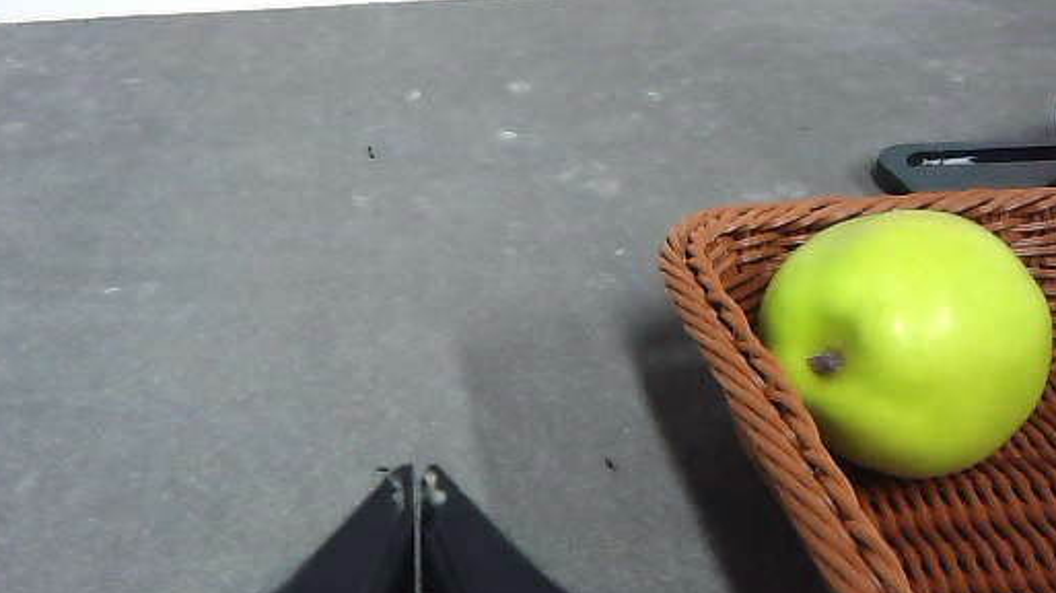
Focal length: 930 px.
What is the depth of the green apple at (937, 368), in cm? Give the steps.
Real size ≈ 7.0 cm
Edge pixels: (838, 225), (995, 452)
Size in pixels = √((995 - 838)² + (452 - 225)²) = 276 px
Depth = focal length × real size / size in pixels = 930 × 7.0 / 276 = 23.6 cm
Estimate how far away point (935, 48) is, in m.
0.59
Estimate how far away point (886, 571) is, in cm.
18.5
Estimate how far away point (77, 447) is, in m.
0.31
